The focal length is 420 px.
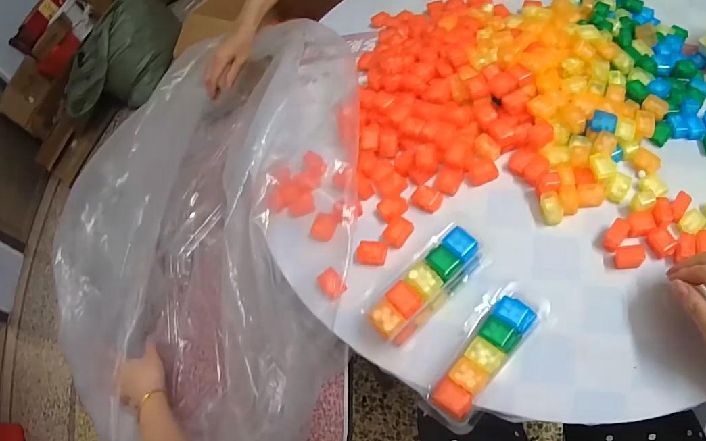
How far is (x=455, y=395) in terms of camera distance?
0.30 m

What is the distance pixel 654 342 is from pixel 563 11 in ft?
1.41

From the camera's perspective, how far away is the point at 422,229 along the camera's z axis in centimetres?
41.0

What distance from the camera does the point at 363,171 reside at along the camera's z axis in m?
0.46

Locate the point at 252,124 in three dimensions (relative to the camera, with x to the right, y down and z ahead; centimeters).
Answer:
(-14.9, -13.9, 58.2)

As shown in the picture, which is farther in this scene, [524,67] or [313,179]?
[313,179]

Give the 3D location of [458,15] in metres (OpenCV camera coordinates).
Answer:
(0.130, -0.292, 0.519)

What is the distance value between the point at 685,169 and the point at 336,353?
455 mm

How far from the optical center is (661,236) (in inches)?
12.06

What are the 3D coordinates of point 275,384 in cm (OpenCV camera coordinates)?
(-9.4, 17.9, 43.6)

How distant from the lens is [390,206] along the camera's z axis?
1.394ft

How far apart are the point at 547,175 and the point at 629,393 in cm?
21.7

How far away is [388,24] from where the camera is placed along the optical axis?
58.2 centimetres

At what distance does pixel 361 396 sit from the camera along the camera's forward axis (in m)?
0.95

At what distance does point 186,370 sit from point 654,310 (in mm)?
608

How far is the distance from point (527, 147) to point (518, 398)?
9.90 inches

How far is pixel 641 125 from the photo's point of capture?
1.159ft

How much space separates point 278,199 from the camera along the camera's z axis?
1.580 ft

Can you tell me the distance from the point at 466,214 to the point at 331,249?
0.485 feet
